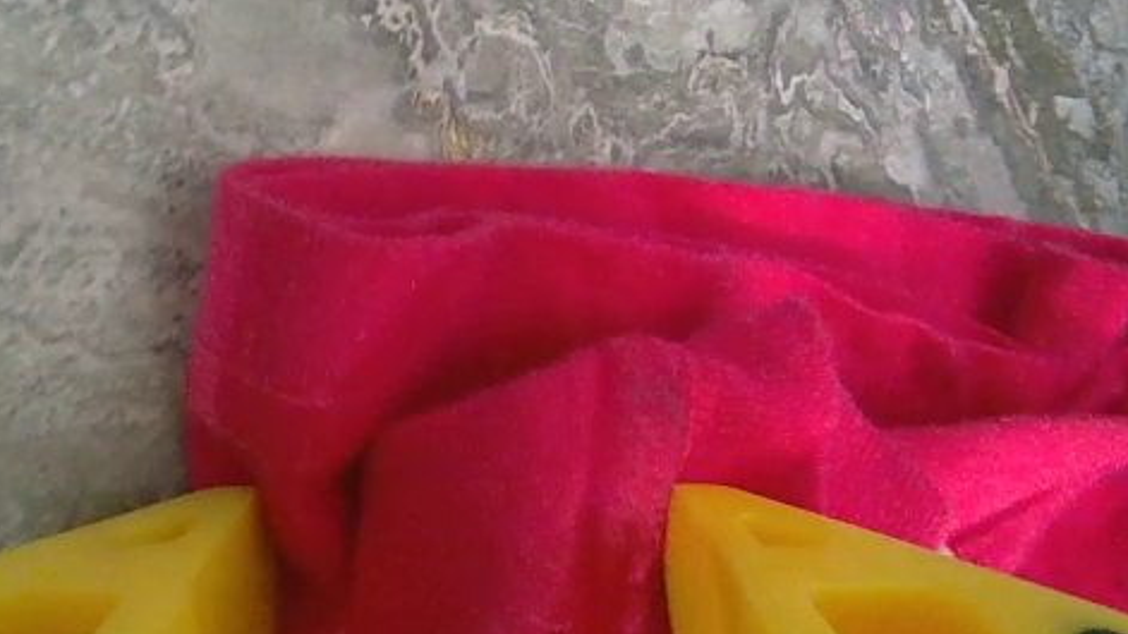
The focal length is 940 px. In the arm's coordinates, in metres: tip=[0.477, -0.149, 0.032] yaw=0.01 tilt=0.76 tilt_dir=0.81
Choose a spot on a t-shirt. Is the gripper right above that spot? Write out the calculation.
T-shirt: at (633, 305)
Spot straight below the gripper: (465, 538)
Offset right in the image ≈ 0.018 m
Offset up in the image ≈ 0.023 m
Image right, in the arm's axes = (cos(yaw), sin(yaw)) = (cos(0.01), sin(0.01)) = (1.000, 0.010)
Image up, in the arm's axes = (-sin(yaw), cos(yaw)) = (-0.010, 1.000)
Move = offset right × image right + offset up × image up = 0.018 × (1.000, 0.010) + 0.023 × (-0.010, 1.000) = (0.018, 0.023) m
Goal = tip + move = (0.477, -0.149) + (0.018, 0.023) = (0.495, -0.126) m
Distance to move = √(0.018² + 0.023²) = 0.029 m
Lined up (within 0.02 m)? 0.029 ≥ 0.02, so no
